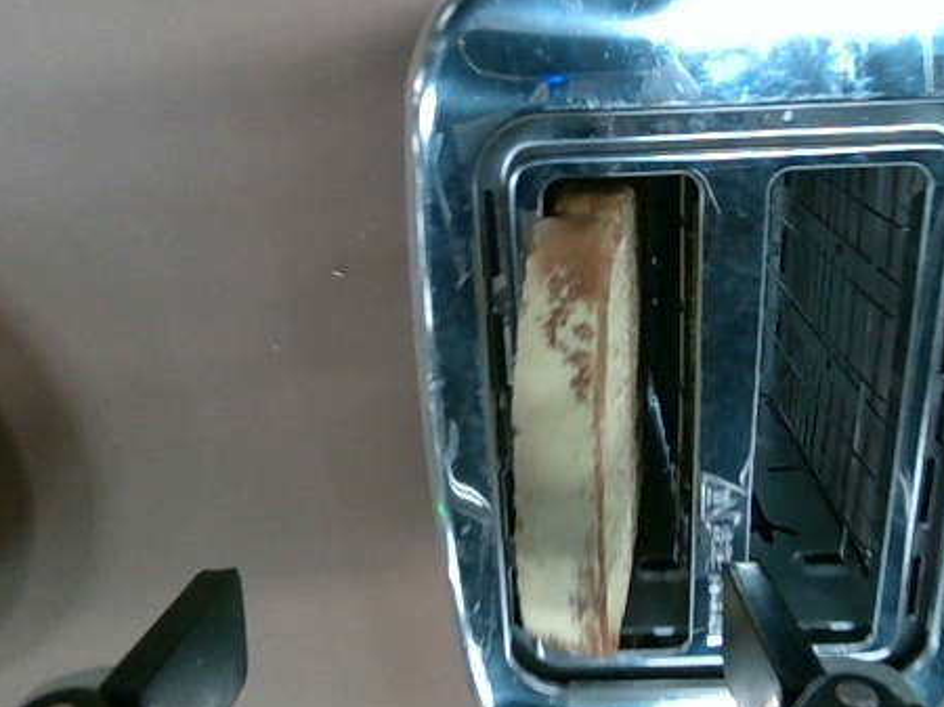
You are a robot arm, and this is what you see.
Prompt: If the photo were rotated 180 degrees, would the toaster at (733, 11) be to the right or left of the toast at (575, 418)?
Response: left

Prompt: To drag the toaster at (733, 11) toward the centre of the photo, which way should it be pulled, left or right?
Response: left

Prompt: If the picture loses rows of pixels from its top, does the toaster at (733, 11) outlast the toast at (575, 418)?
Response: no

